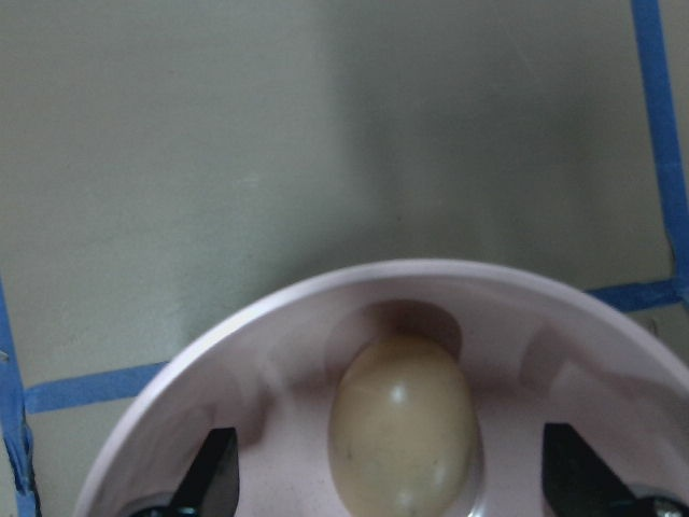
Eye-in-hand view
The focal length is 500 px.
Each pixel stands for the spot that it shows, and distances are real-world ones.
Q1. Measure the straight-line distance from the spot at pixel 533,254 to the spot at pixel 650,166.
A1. 52 mm

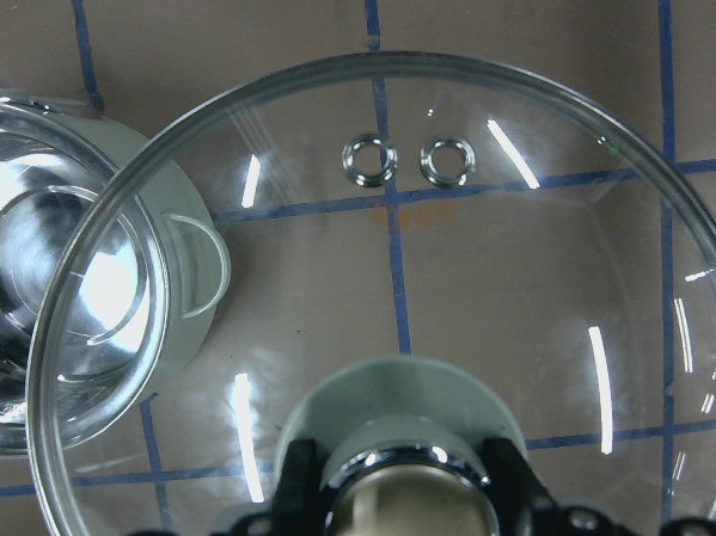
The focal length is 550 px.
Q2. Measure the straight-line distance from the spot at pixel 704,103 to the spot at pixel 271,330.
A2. 416 mm

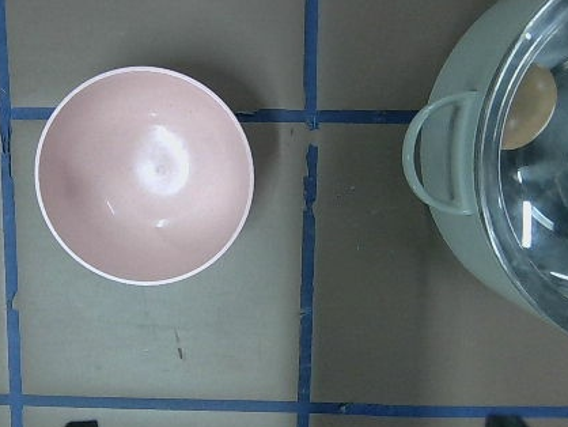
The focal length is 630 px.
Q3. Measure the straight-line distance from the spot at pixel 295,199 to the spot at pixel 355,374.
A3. 152 mm

